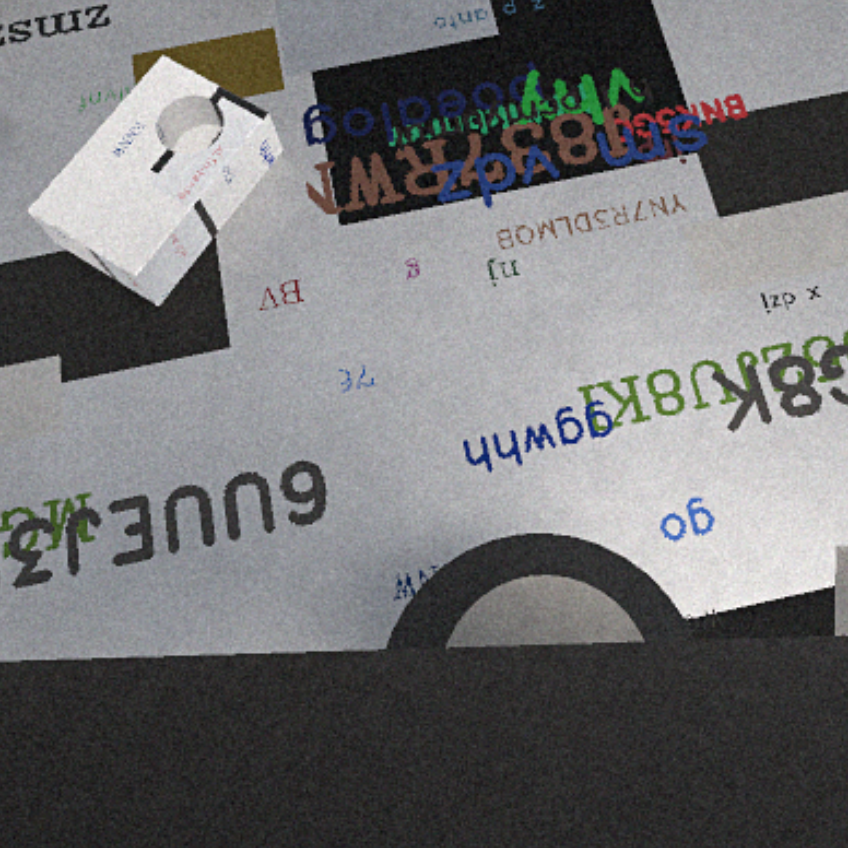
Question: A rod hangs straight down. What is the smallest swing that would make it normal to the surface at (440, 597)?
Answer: ~57 degrees

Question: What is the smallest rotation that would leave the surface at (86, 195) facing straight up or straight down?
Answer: ~0 degrees

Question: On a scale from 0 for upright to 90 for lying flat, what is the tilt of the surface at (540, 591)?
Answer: ~90 degrees

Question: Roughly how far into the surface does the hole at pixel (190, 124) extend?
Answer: ~15 millimetres

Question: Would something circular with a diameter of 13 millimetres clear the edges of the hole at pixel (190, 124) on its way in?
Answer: yep

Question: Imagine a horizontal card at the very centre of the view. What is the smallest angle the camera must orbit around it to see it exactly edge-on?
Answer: ~72 degrees

